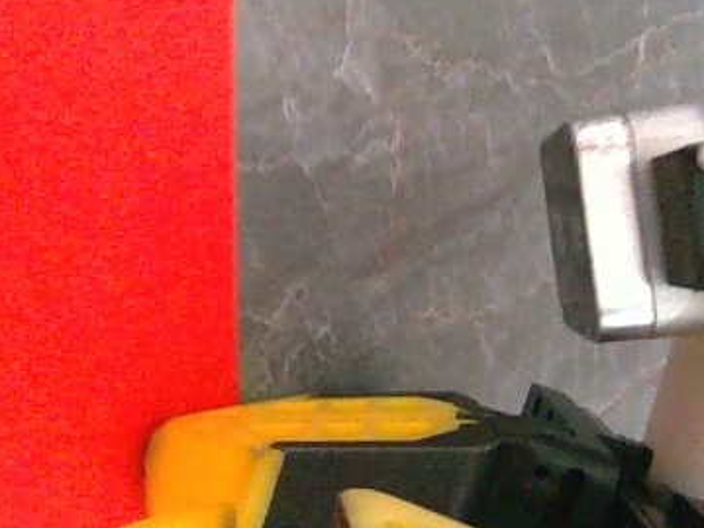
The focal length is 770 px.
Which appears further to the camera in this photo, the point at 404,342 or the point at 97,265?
the point at 404,342

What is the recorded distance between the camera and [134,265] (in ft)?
0.498

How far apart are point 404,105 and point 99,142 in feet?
0.283

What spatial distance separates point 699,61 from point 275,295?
8.38 inches

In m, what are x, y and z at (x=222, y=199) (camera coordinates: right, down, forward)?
(-0.028, -0.014, 0.165)

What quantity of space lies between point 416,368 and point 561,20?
0.117 metres

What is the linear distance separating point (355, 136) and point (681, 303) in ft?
0.283

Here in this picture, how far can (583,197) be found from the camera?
13.6cm

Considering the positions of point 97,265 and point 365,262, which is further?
point 365,262

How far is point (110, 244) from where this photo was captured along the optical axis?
148 mm

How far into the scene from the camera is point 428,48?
204mm

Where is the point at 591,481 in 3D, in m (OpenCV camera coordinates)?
(0.040, 0.036, 0.134)

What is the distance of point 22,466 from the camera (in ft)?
0.456

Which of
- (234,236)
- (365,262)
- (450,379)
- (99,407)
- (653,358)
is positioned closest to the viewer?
(99,407)

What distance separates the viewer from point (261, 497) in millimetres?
128

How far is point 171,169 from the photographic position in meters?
0.156

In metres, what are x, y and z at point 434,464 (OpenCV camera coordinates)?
(0.013, 0.032, 0.128)

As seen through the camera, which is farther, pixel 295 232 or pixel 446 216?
pixel 446 216

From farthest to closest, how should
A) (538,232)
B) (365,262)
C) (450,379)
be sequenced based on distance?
(538,232)
(450,379)
(365,262)

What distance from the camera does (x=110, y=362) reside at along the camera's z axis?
15.0cm

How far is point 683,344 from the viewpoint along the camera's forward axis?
0.152 metres

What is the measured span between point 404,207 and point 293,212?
0.123 feet

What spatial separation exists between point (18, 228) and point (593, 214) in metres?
0.101
